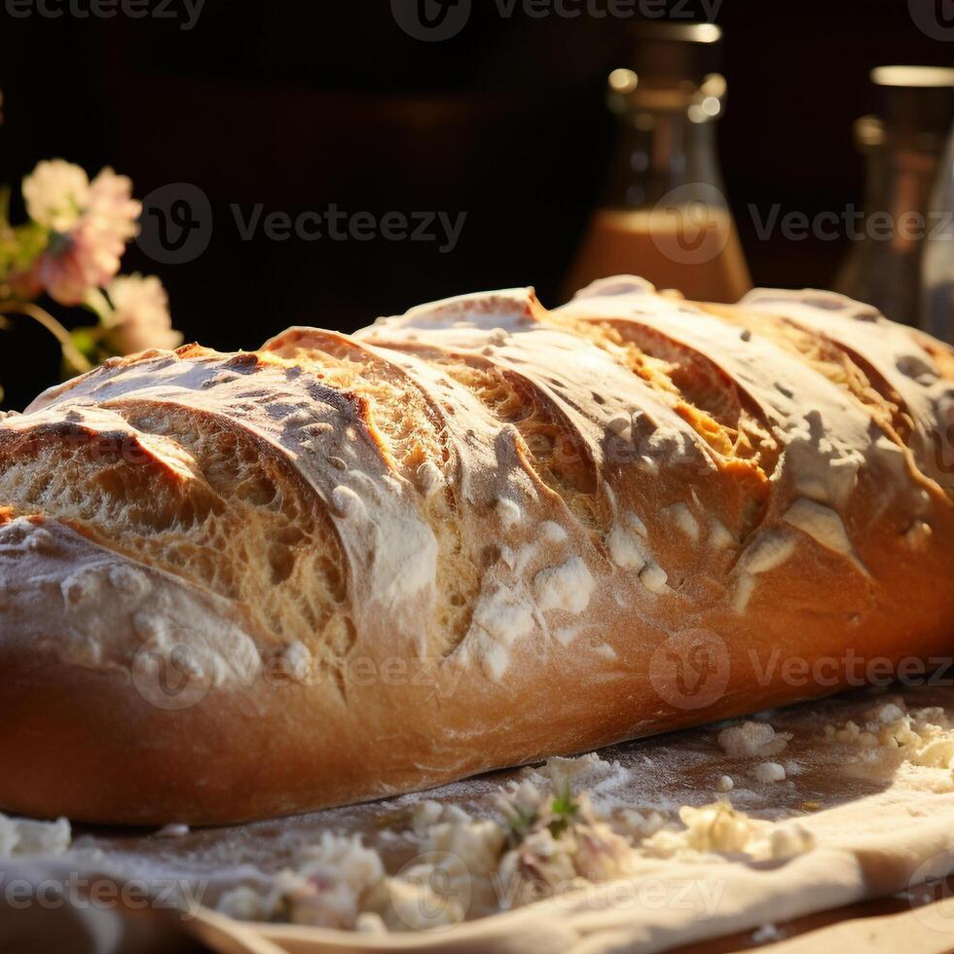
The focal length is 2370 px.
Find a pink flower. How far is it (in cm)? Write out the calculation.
Pixel: (91, 241)
Opposite edges: (56, 300), (127, 179)
Apparent span = sqrt((127 - 56)^2 + (300 - 179)^2) = 140 px
Physical span ≈ 4.3 cm
Distance from the camera = focal length * physical span / apparent span = 2370 * 4.3 / 140 = 72.8 cm
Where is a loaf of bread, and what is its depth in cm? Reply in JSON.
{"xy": [429, 548], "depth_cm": 58.9}
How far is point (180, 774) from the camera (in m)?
0.565
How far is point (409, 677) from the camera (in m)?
0.585
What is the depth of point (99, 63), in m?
1.035
